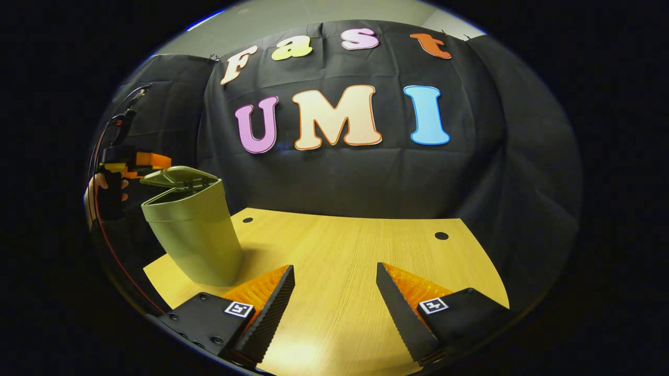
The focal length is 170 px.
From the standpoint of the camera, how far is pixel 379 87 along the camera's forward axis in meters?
0.57

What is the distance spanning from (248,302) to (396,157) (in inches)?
27.03

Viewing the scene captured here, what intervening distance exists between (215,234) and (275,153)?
55.5 centimetres

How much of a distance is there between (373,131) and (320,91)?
329mm

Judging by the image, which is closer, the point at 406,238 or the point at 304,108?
the point at 406,238

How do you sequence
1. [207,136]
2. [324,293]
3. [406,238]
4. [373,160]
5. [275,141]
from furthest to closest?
[207,136] → [275,141] → [373,160] → [406,238] → [324,293]

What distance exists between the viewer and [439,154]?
0.58 meters

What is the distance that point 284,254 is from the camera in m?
0.50

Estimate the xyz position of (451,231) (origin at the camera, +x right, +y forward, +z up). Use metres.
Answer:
(0.470, 0.535, -0.174)

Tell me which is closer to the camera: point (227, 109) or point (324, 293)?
point (324, 293)

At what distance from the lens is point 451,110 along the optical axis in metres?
0.51

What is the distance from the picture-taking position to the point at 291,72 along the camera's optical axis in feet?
2.04

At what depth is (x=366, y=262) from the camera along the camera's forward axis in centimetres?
44.5

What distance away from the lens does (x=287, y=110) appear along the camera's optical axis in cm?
69.0

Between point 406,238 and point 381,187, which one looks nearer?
point 406,238

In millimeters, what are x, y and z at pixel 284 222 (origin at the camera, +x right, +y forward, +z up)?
(-224, 723, -153)

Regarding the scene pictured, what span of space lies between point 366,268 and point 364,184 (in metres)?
0.40

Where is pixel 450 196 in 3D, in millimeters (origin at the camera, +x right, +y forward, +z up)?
(512, 611, -16)

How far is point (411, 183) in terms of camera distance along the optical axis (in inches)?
25.52

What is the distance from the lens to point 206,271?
281mm

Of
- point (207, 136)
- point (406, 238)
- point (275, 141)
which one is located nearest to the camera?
point (406, 238)

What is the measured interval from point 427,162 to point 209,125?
1317 mm

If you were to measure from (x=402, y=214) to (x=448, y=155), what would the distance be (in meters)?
0.36
